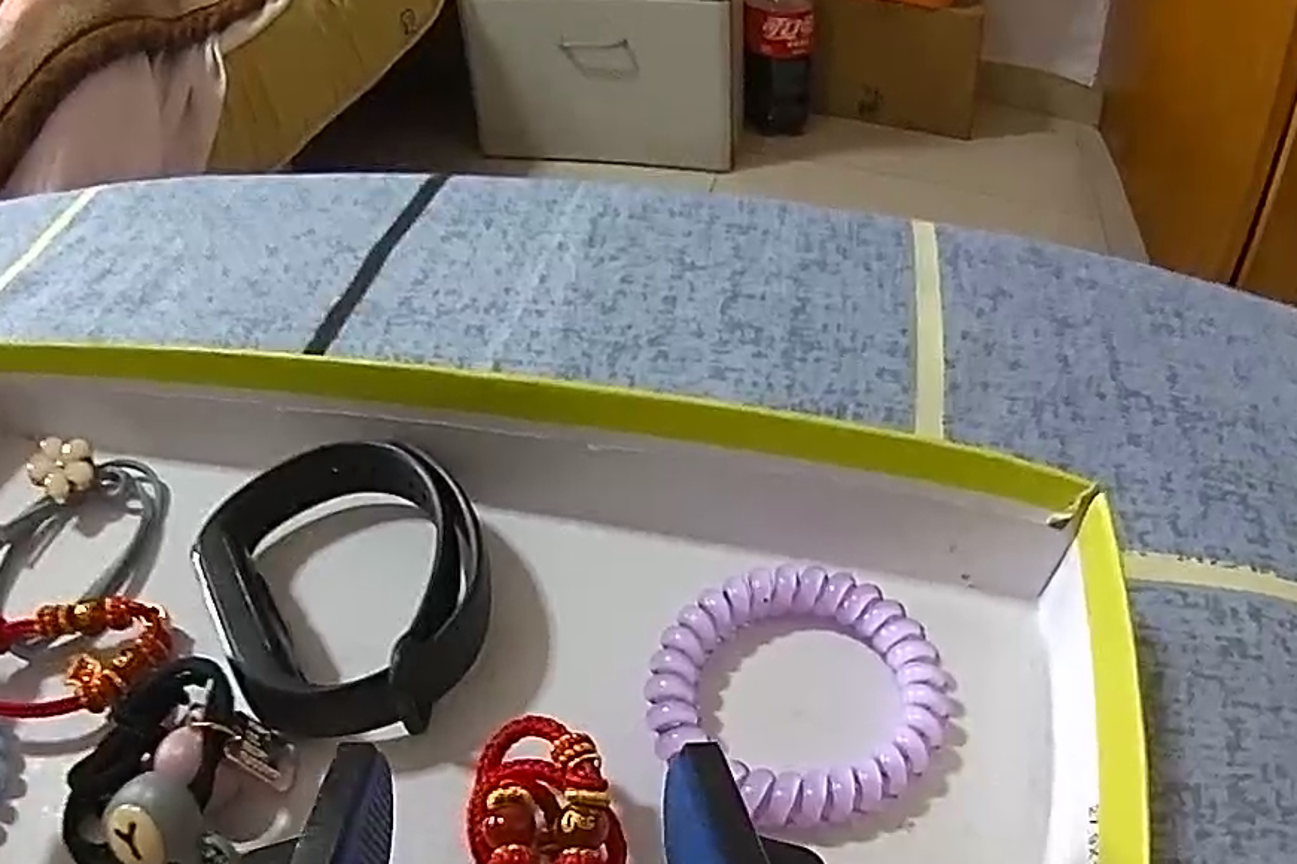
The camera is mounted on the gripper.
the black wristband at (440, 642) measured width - 48mm
